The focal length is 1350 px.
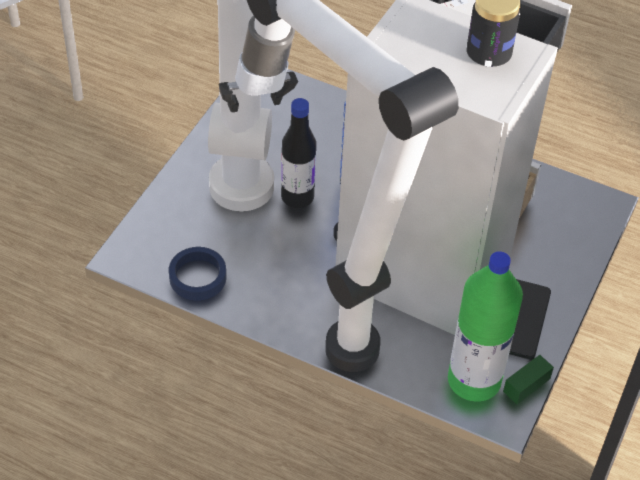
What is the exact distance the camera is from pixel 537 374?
2.153 meters

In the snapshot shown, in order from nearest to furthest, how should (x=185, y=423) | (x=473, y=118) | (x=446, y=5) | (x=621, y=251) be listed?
1. (x=473, y=118)
2. (x=446, y=5)
3. (x=185, y=423)
4. (x=621, y=251)

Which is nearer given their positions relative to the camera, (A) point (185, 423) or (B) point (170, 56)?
(A) point (185, 423)

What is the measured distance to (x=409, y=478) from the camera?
3.122 metres

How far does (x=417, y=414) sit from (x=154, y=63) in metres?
2.087

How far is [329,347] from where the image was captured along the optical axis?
7.139 feet

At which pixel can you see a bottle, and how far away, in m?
(485, 330), 2.009 m

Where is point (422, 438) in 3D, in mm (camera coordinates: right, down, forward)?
(243, 471, 3191)

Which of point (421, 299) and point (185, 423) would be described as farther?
point (185, 423)

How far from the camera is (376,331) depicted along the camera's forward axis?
2.197 m

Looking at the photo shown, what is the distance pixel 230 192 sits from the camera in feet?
7.801

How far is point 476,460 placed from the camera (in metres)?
3.157

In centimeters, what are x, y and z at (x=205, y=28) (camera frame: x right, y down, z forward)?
(-34.7, -64.1, 407.7)

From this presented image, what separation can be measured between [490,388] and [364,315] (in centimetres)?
23.6

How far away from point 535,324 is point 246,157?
566 millimetres

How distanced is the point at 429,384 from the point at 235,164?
1.682ft

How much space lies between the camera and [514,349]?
2.215m

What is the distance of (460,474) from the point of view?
3.132m
